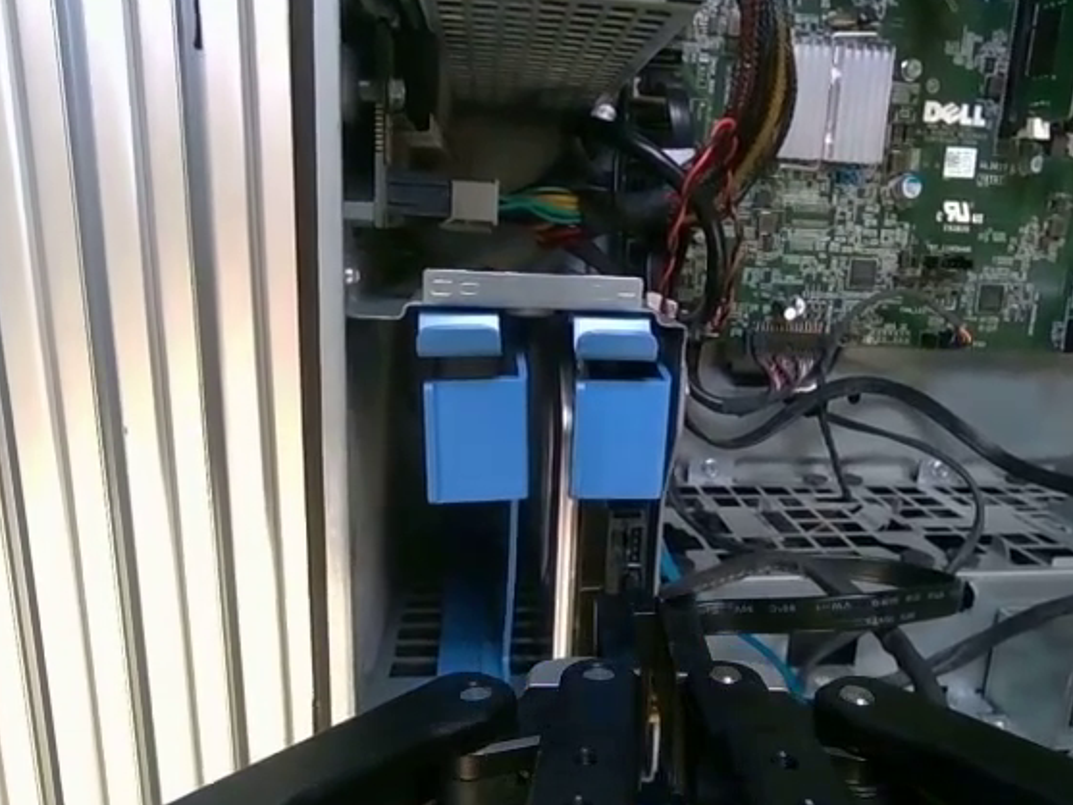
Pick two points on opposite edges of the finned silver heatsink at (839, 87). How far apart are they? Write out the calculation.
True span ≈ 4.5 cm
Edges: (831, 163), (845, 37)
Span in the image = sqrt((845 - 831)^2 + (163 - 37)^2) = 127 px
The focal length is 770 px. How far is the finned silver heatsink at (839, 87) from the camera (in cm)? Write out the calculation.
Depth = focal length * true span / span in the image = 770 * 4.5 / 127 = 27.3 cm
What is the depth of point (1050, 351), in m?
0.324
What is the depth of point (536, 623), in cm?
20.2
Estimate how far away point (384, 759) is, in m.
0.087
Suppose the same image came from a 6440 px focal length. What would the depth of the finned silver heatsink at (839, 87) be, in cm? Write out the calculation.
Depth = focal length * true span / span in the image = 6440 * 4.5 / 127 = 228.2 cm
